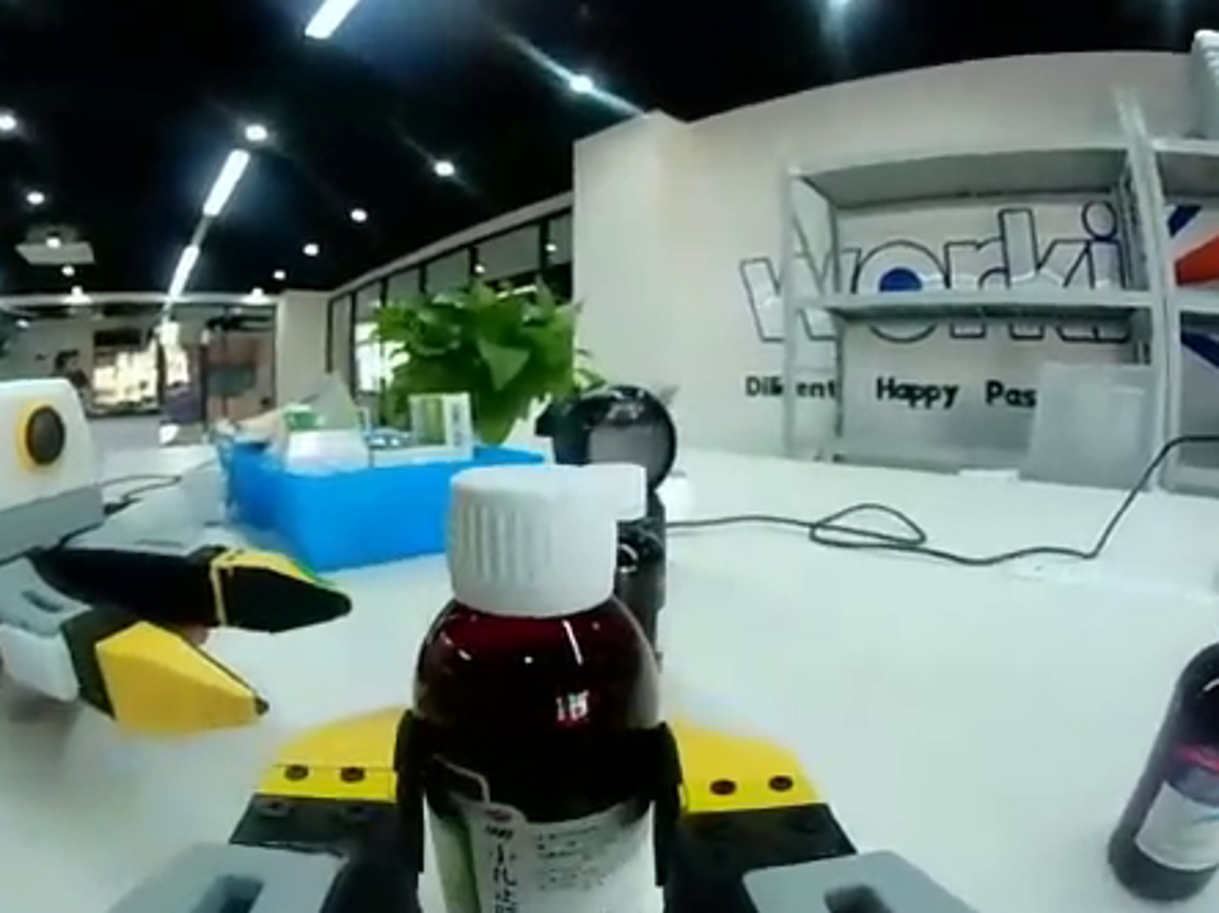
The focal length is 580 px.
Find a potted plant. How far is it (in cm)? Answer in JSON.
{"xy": [499, 347], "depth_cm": 74.7}
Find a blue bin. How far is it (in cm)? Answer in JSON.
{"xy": [359, 518], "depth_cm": 42.1}
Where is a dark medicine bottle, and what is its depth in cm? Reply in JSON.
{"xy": [537, 669], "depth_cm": 8.8}
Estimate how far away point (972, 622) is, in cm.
26.9
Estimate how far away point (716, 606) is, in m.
0.343
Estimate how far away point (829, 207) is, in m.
2.424
